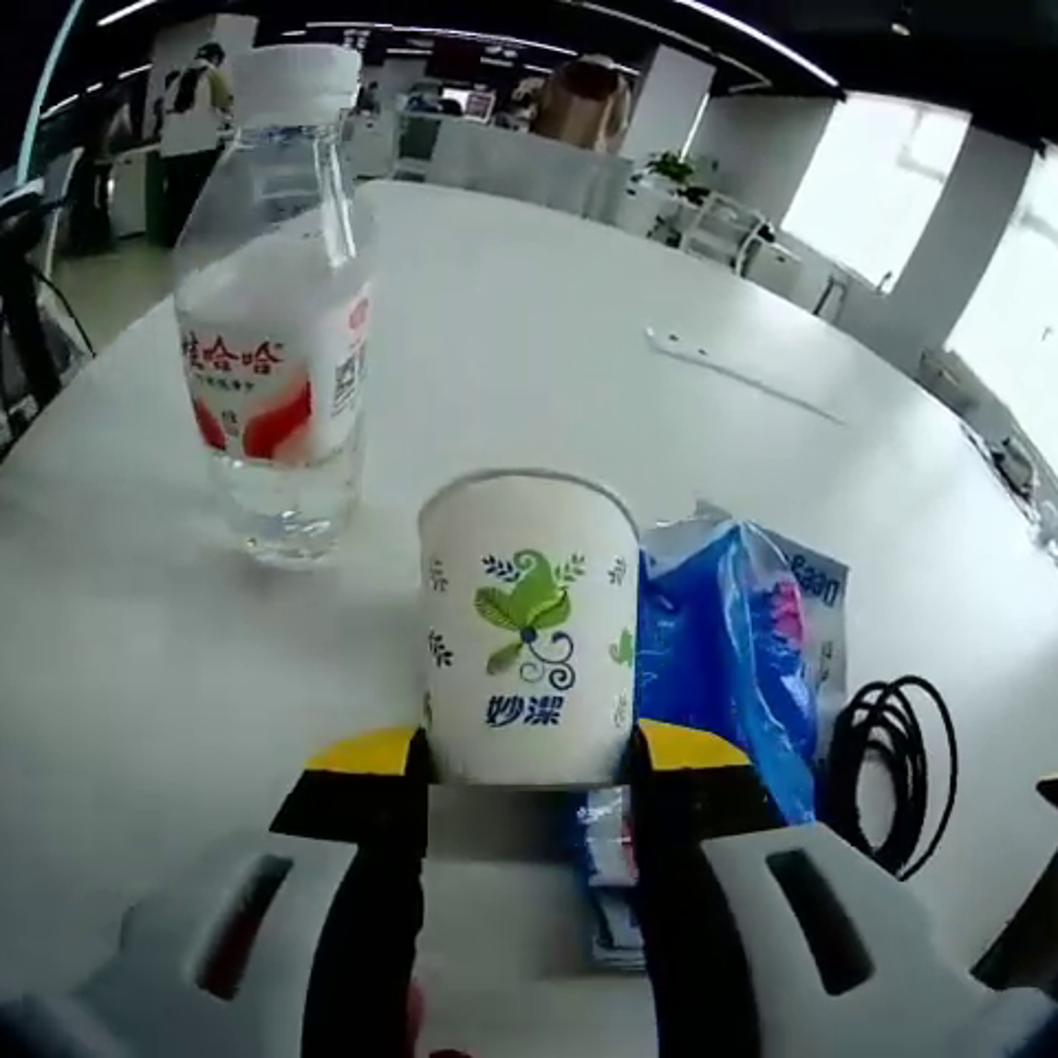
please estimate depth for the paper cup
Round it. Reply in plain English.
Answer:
10 centimeters from the camera.
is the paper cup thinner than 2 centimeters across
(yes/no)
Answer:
No
